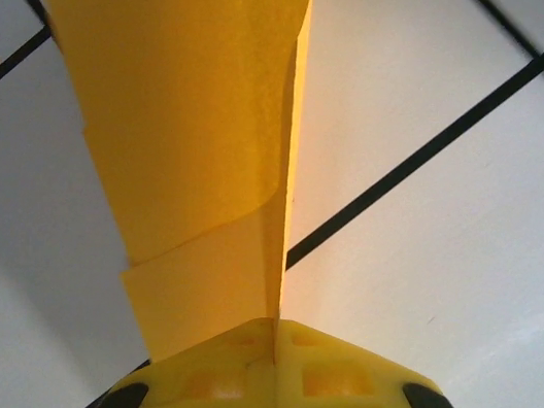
(1) Can you tell how far the surface at (452, 393) is from the camera, in centimetres?
Solution: 10.6 centimeters
(2) Can you tell how far the surface at (86, 215) is from the camera, in centimetres?
Solution: 11.9 centimeters
(3) Can you tell how far the surface at (541, 281) is from the camera, in centimetres?
Solution: 10.5 centimeters
(4) Can you tell how far the surface at (287, 376) is from the camera, in centimetres?
Solution: 6.7 centimeters
(5) Can you tell how far the surface at (200, 376) is from the camera, in centimetres?
Solution: 7.2 centimeters
